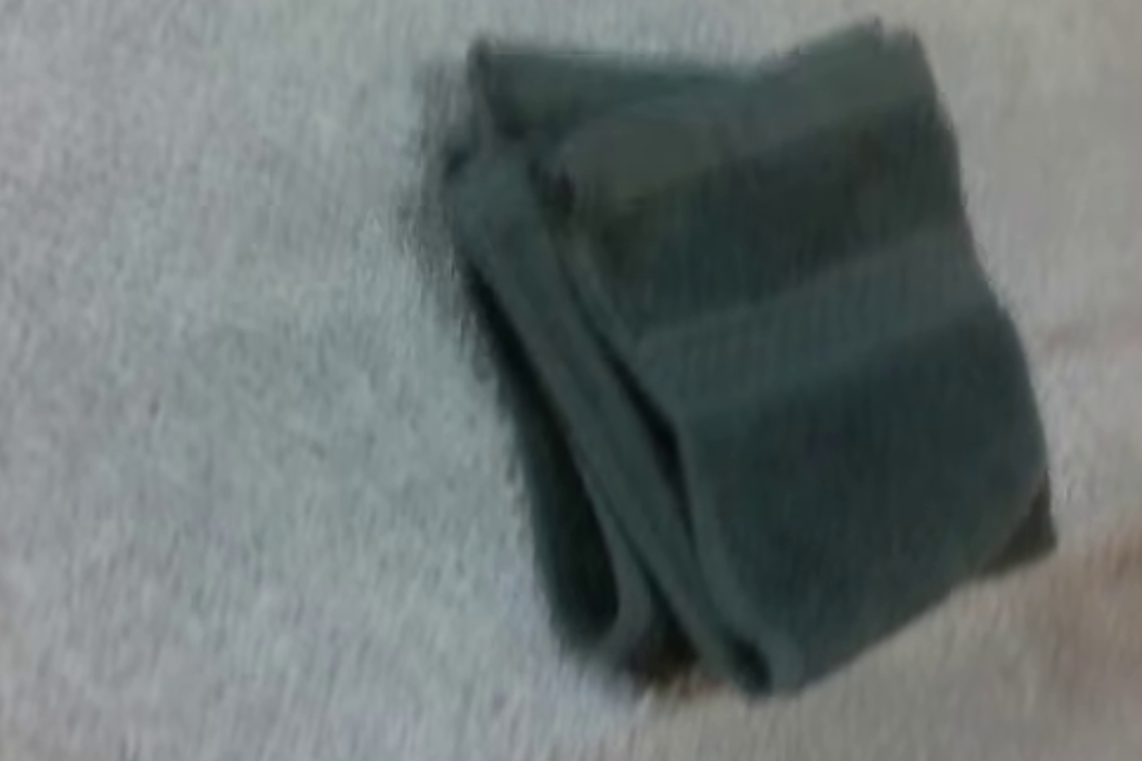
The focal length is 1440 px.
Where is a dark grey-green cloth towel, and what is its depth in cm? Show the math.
Position in the image: (729, 291)
Edges: (673, 65), (843, 663)
Apparent span = √((843 - 673)² + (663 - 65)²) = 622 px
Real span ≈ 15.9 cm
Depth = focal length · real span / apparent span = 1440 · 15.9 / 622 = 36.8 cm
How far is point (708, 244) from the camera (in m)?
0.352
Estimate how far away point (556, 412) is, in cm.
32.3
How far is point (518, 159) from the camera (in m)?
0.332
